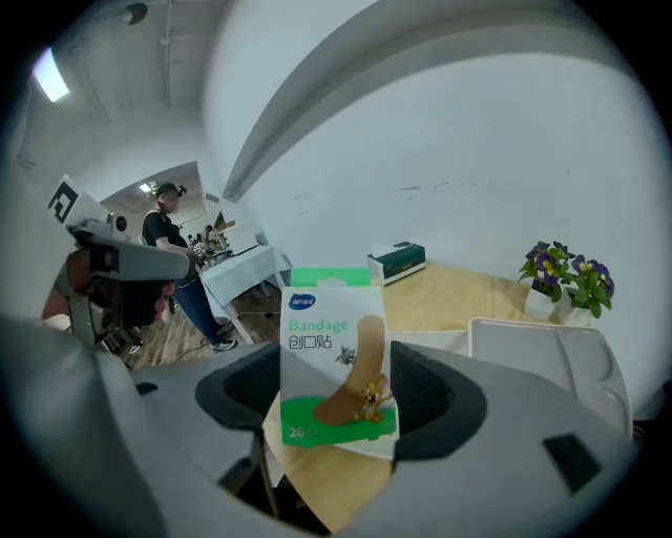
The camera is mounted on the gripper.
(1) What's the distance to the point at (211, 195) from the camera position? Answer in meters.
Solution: 1.789 meters.
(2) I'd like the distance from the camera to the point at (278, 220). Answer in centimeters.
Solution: 117.3 centimeters.
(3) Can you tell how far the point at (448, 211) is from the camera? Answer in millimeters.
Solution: 386 millimeters.
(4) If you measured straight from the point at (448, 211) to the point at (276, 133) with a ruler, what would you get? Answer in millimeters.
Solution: 961 millimeters.
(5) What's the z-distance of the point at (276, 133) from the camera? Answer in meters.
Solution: 0.727 meters.
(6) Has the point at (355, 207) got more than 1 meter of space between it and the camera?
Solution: Nope.
